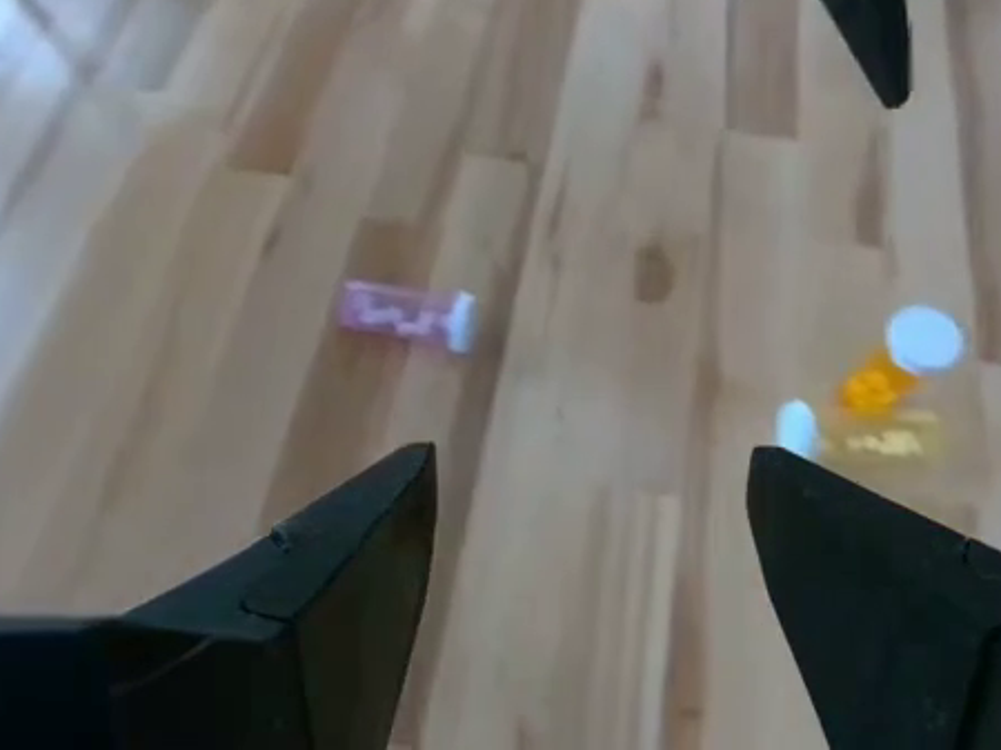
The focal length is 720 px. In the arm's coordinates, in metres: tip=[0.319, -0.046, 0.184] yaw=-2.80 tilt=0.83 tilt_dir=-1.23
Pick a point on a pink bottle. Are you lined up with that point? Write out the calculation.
Pink bottle: pixel (425, 317)
Where the gripper would land if lowered straight down: (568, 634)
Gap right in the picture ≈ -0.066 m
Gap up in the picture ≈ 0.140 m
Picture right, in the arm's axes = (cos(yaw), sin(yaw)) = (cos(-2.80), sin(-2.80)) = (-0.942, -0.335)
Picture up, in the arm's axes = (-sin(yaw), cos(yaw)) = (0.335, -0.942)
Move = gap right * picture right + gap up * picture up = -0.066 * (-0.942, -0.335) + 0.140 * (0.335, -0.942) = (0.109, -0.110) m
Target = tip + move = (0.319, -0.046) + (0.109, -0.110) = (0.428, -0.156) m
Distance to move = sqrt(0.109^2 + (-0.110)^2) = 0.155 m
Lined up (within 0.02 m)? 0.155 >= 0.02, so no
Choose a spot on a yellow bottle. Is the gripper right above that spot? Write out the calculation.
Yellow bottle: pixel (924, 341)
Where the gripper would land if lowered straight down: (568, 634)
Gap right in the picture ≈ 0.136 m
Gap up in the picture ≈ 0.099 m
Picture right, in the arm's axes = (cos(yaw), sin(yaw)) = (cos(-2.80), sin(-2.80)) = (-0.942, -0.335)
Picture up, in the arm's axes = (-sin(yaw), cos(yaw)) = (0.335, -0.942)
Move = gap right * picture right + gap up * picture up = 0.136 * (-0.942, -0.335) + 0.099 * (0.335, -0.942) = (-0.095, -0.139) m
Target = tip + move = (0.319, -0.046) + (-0.095, -0.139) = (0.224, -0.185) m
Distance to move = sqrt((-0.095)^2 + (-0.139)^2) = 0.168 m
Lined up (within 0.02 m)? 0.168 >= 0.02, so no
